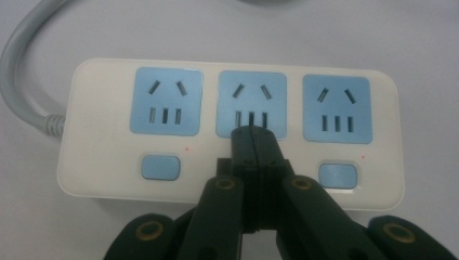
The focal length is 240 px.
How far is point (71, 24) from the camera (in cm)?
15.7
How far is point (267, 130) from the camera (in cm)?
11.1
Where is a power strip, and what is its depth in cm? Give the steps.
Pixel: (108, 151)
Edges: (63, 127), (401, 141)
Apparent size = sqrt((401 - 63)^2 + (141 - 127)^2) = 338 px
Real size ≈ 16.6 cm
Depth = focal length * real size / apparent size = 240 * 16.6 / 338 = 11.8 cm
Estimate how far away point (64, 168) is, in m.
0.111
